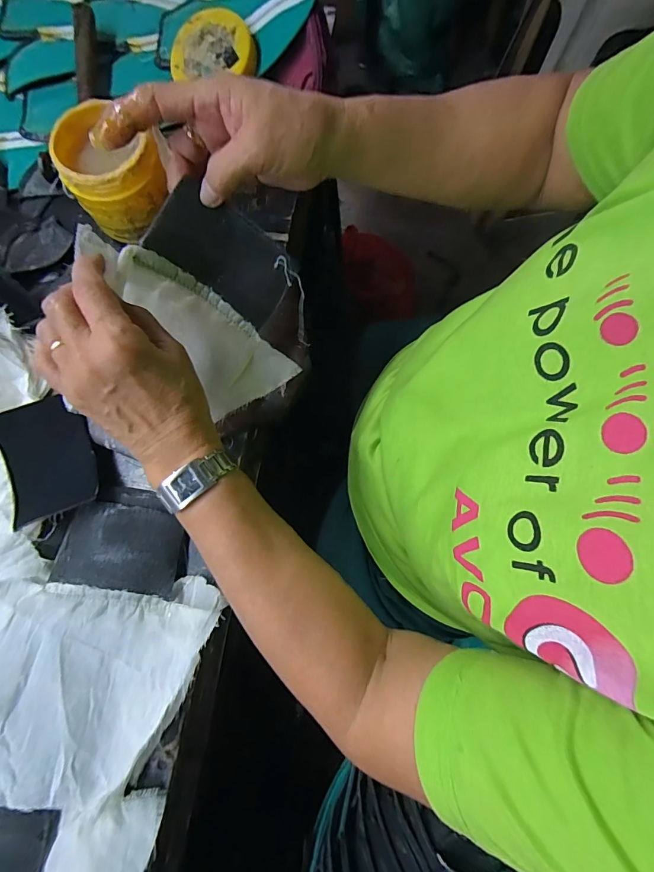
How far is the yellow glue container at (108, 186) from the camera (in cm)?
37.7
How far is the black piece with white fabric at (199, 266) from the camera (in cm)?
32.0
